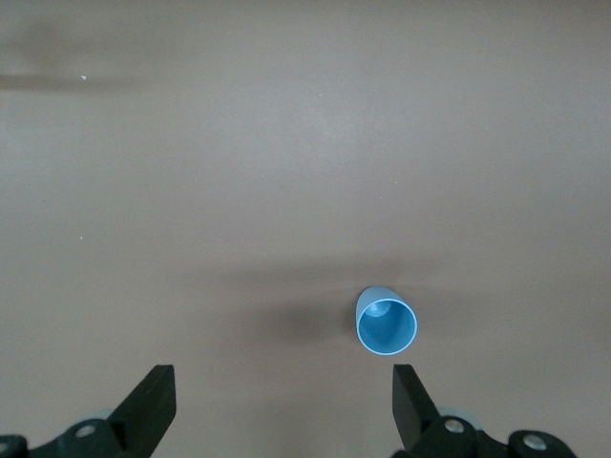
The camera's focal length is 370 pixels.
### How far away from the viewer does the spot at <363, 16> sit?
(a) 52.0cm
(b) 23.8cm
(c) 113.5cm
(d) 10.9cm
a

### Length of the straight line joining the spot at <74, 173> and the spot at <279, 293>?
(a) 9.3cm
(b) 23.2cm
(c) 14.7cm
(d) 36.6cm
d

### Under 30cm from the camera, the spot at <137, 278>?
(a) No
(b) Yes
a

